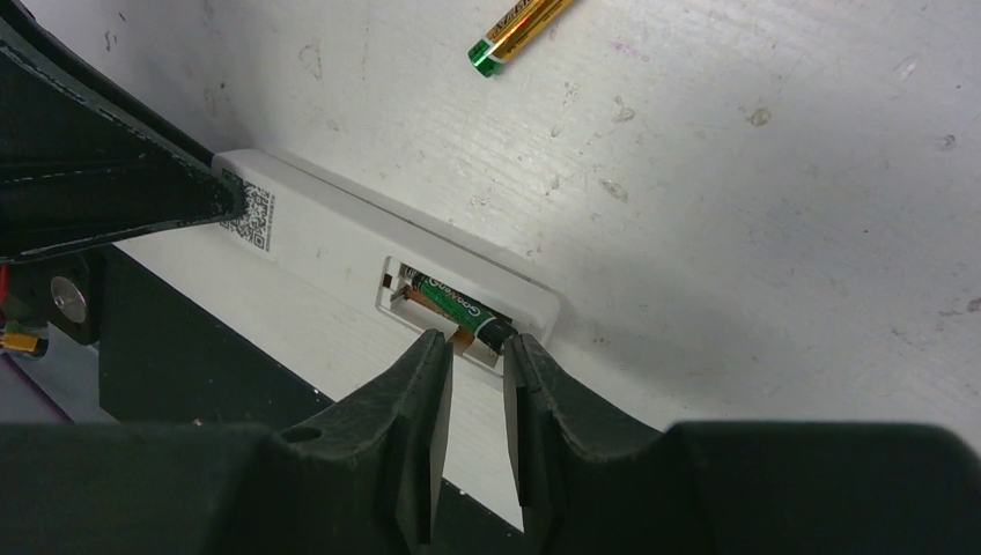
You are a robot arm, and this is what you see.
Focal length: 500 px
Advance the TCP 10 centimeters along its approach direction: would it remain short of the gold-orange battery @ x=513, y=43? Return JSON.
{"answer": false}

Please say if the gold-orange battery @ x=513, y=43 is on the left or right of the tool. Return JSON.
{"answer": "right"}

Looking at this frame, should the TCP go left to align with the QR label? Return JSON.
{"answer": true}

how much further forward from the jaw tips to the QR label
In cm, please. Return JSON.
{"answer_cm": 6.2}

